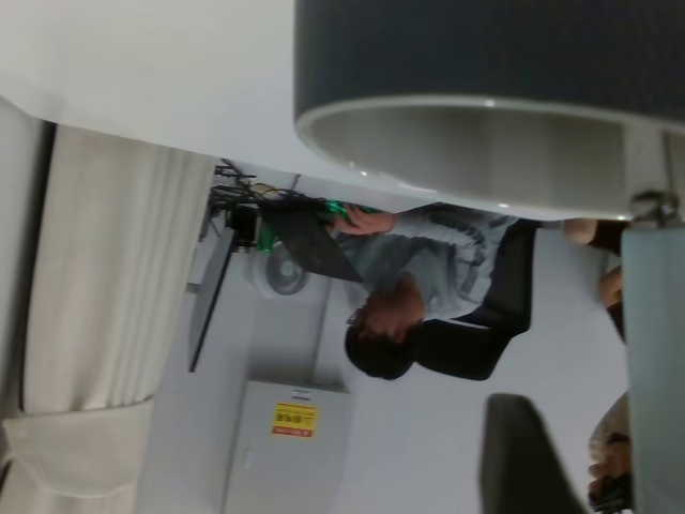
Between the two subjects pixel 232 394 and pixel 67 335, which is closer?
pixel 67 335

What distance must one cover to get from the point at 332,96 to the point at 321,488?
3292 mm

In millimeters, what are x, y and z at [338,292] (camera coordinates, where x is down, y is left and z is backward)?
(149, -10, -3279)

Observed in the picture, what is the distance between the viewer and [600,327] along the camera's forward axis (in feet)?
10.59

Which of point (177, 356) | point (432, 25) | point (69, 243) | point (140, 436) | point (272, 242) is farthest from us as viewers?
point (177, 356)

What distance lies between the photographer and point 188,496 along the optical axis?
3146 millimetres

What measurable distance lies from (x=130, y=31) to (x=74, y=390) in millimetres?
505

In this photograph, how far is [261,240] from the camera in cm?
215.3

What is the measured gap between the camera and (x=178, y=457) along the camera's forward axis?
10.328ft

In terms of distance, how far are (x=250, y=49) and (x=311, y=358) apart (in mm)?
2959

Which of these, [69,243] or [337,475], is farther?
[337,475]

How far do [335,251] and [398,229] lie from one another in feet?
0.62

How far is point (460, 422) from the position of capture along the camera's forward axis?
3.26 m

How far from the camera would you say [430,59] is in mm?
88

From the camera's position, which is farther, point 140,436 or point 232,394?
point 232,394

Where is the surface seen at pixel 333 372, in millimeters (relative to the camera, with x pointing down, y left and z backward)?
(546, 17, -3262)

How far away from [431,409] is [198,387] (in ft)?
3.79

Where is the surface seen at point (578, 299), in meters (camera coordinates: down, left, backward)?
(0.177, -1.188, -3.223)

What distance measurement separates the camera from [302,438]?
10.464 ft

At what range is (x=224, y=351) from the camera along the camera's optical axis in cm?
319.7

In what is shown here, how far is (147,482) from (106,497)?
8.295ft

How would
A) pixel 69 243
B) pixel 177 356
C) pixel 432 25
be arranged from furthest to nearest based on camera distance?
pixel 177 356, pixel 69 243, pixel 432 25

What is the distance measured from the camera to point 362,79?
0.313 ft
